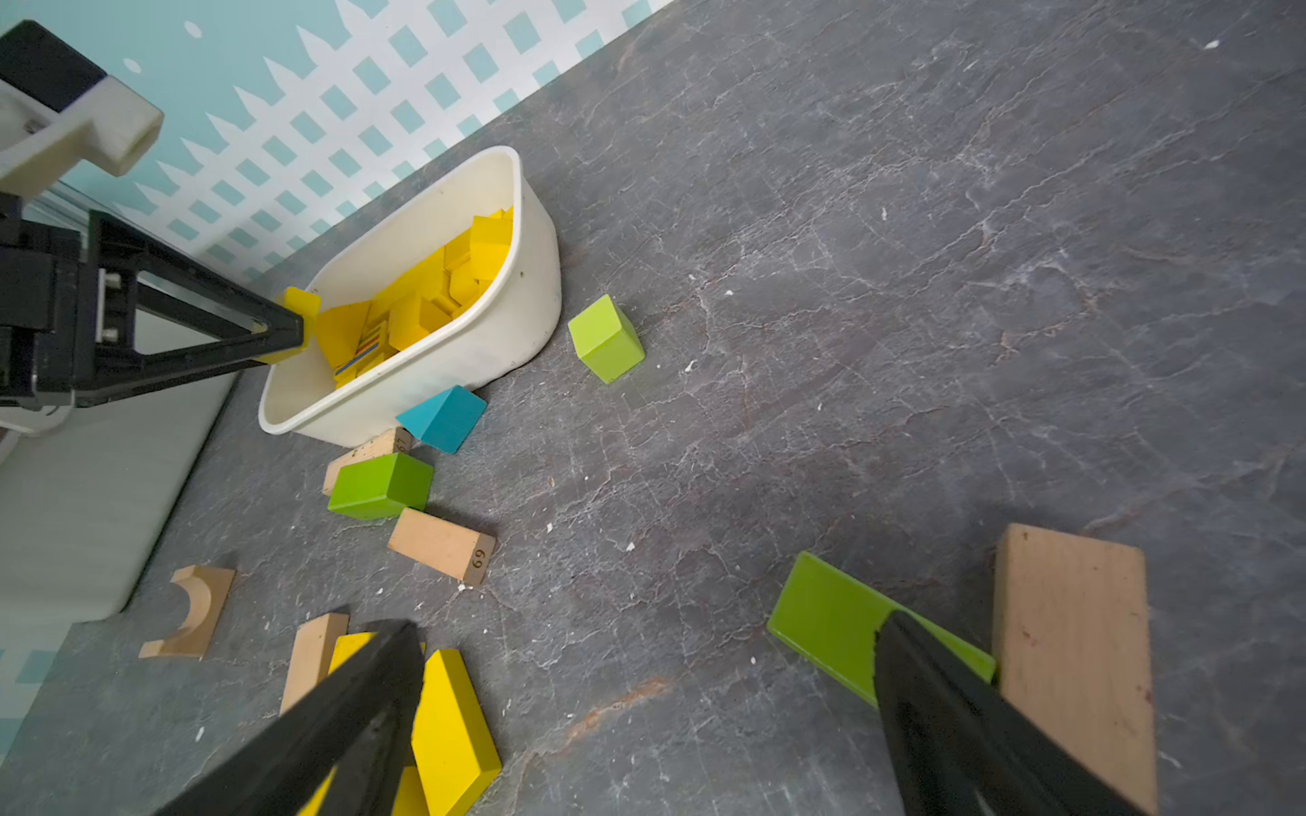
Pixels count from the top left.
If the wrist turned the camera away from the small block at (383, 485), would it be turning left or right?
Answer: right
If the small block at (383, 485) is tapped gently on its left side as the camera sees it, so it shifts a bit, are the green block at (605, 338) and the small block at (383, 485) closer together or further apart afterwards?
Answer: closer together
If the picture were flipped upside down, would the green block at (605, 338) be above the small block at (383, 485)?
Answer: no
